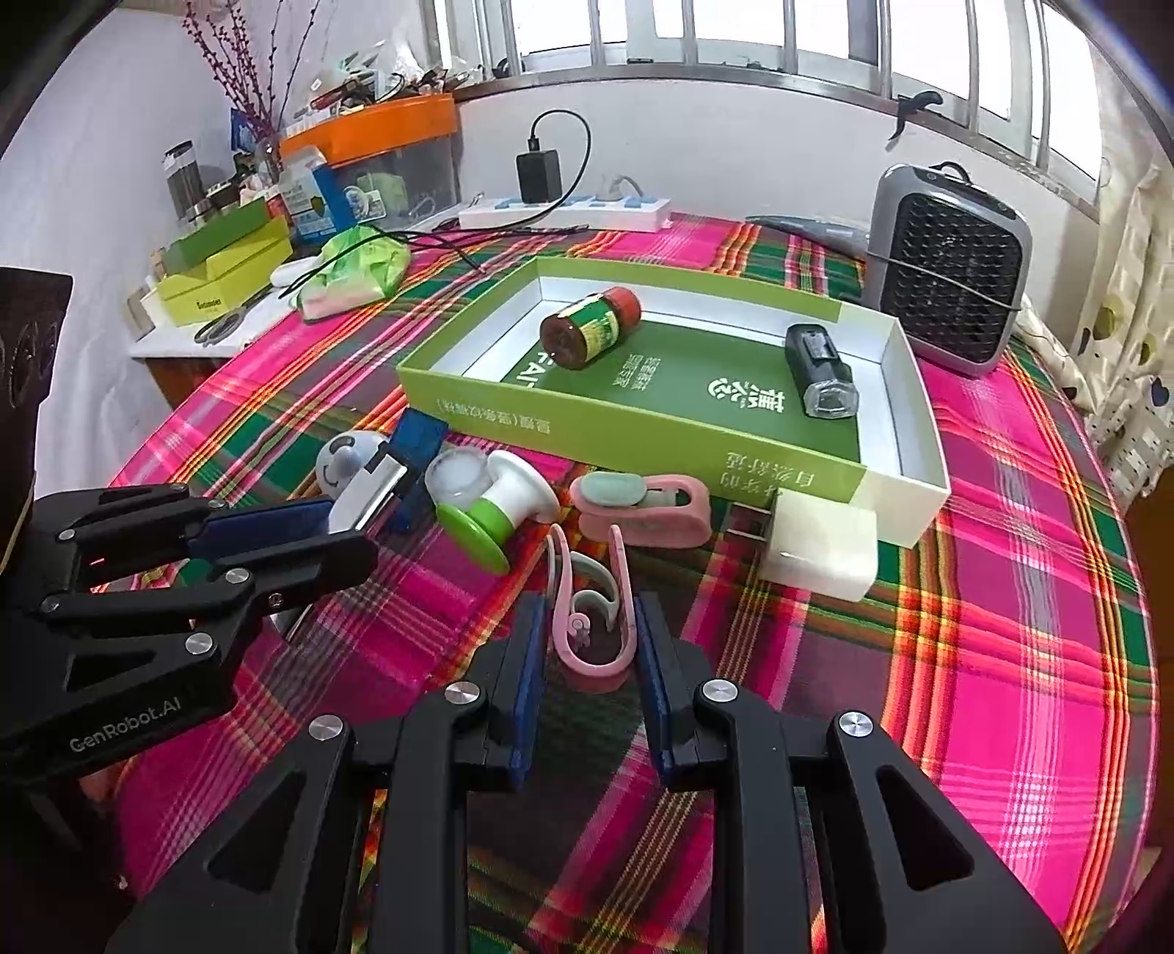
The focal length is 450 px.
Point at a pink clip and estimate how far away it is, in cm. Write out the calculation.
Pixel: (674, 528)
Opposite edges: (580, 511), (709, 511)
Apparent size = 709 - 580 = 129 px
Real size: about 4.4 cm
Depth = focal length * real size / apparent size = 450 * 4.4 / 129 = 15.3 cm
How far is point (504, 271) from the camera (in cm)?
34.8
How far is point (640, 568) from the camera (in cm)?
15.7
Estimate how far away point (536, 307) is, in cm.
29.4
